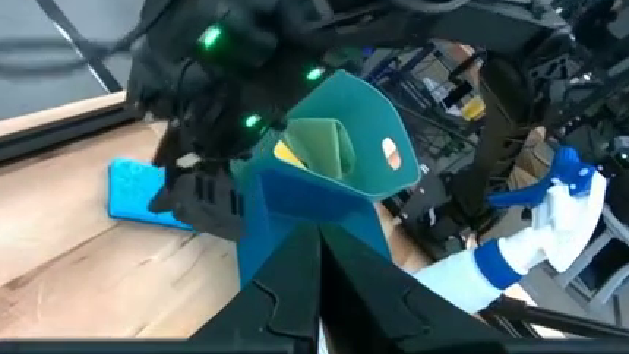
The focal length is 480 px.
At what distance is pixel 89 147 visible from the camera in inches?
18.37

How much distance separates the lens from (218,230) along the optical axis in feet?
1.106

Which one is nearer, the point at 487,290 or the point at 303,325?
the point at 303,325

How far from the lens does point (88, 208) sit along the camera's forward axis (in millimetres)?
427

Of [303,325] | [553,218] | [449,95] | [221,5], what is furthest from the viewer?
[449,95]

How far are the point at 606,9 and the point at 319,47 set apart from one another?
332.7 cm

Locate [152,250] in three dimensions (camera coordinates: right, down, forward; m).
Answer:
(-0.156, 0.071, 0.448)

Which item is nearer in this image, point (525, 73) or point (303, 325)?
point (303, 325)

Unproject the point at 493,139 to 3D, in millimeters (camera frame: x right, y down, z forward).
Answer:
(201, -43, 549)

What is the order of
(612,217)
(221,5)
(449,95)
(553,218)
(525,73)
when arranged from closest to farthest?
(221,5) → (553,218) → (525,73) → (612,217) → (449,95)

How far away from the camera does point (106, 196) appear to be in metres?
0.447

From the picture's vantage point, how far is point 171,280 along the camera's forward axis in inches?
17.46

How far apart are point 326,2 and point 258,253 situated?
275 millimetres

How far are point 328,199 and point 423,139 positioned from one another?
2129 mm

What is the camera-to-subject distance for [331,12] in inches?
11.48

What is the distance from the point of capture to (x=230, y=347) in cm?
3.5

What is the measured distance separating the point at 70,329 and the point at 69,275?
0.045 meters

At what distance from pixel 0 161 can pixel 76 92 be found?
4.409 feet

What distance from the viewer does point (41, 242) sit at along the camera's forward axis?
38.0cm

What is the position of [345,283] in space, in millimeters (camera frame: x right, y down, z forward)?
(5, 17, 79)

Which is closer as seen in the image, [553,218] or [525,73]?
[553,218]

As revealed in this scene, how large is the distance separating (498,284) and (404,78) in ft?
9.026

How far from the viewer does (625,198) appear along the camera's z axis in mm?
2030
